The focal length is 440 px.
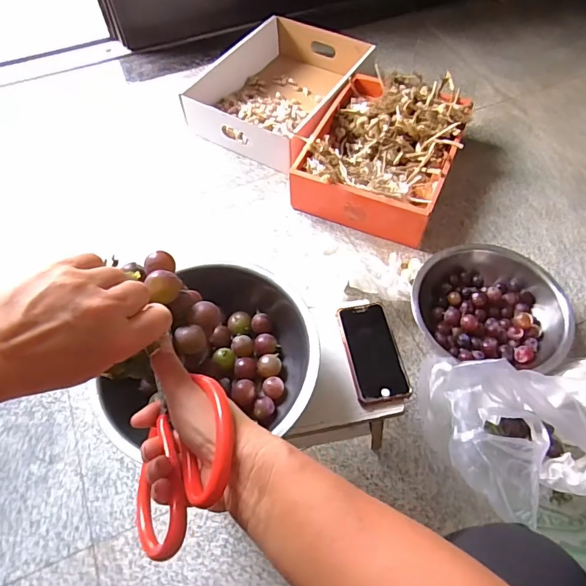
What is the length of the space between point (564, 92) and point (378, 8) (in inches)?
24.11

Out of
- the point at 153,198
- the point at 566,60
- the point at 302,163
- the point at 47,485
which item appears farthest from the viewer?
the point at 566,60

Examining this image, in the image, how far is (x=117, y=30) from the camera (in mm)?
1297

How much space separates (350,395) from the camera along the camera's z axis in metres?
0.559

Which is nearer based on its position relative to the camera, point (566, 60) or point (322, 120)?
point (322, 120)

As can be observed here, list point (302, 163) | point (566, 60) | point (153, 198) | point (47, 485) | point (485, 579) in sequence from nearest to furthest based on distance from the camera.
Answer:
point (485, 579)
point (47, 485)
point (302, 163)
point (153, 198)
point (566, 60)

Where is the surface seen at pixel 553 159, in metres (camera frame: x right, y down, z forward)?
(0.621, -0.318, 1.054)

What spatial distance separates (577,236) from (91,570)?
3.551 ft

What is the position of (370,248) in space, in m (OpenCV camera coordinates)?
(0.164, -0.094, 0.931)

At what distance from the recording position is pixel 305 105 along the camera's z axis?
1.195 m

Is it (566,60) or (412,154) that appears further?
(566,60)

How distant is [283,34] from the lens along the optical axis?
126.1 cm

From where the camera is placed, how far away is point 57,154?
1.167 m

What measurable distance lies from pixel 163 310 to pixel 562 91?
4.504ft

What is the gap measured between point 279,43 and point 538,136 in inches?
29.38

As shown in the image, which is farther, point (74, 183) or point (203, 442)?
point (74, 183)

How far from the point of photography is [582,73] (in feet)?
4.235

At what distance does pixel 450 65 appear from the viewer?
51.82 inches

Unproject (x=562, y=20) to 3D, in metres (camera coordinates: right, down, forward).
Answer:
(0.878, -0.888, 1.442)

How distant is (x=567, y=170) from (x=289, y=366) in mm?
885

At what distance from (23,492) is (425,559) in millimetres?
712

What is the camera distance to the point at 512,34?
141.2 centimetres

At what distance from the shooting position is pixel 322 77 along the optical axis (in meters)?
1.252
